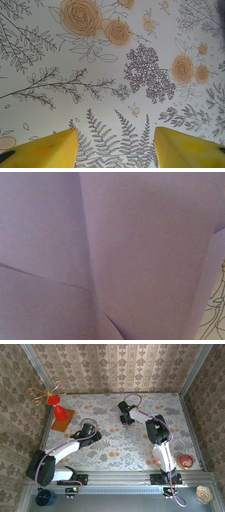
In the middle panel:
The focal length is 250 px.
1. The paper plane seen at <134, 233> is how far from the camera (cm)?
About 7.8 centimeters from the camera.
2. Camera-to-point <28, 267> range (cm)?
It's 8.8 centimeters away.
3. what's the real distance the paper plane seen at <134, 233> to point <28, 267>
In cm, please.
3.8 centimeters or so.
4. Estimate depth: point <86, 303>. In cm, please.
8.7 centimeters.
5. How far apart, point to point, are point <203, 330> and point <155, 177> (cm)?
My estimate is 5.6 centimeters.
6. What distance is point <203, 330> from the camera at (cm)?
Close to 8.9 centimeters.
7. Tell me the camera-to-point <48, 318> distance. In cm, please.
8.8 centimeters from the camera.
